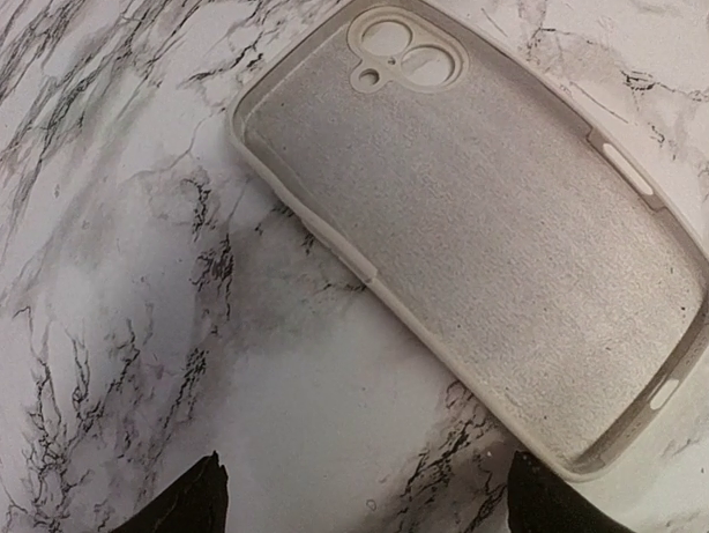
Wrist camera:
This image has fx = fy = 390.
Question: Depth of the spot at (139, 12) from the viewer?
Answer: 13.6 centimetres

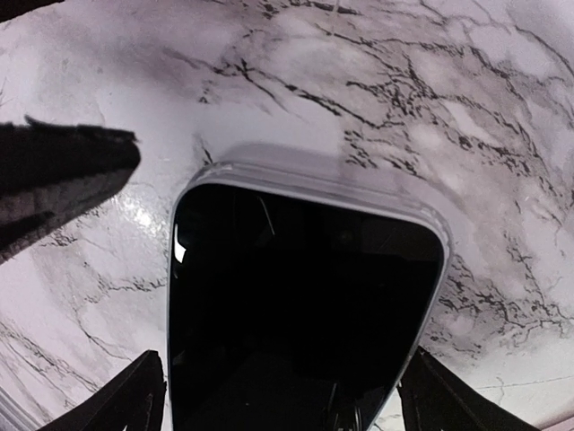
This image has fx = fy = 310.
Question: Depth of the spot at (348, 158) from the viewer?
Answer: 8.4 centimetres

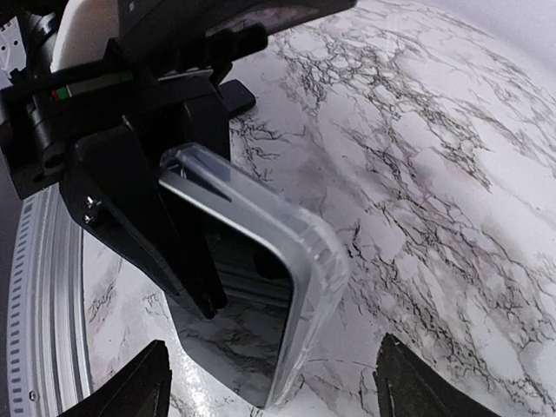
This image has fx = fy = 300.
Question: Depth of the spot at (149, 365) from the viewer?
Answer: 7.8 centimetres

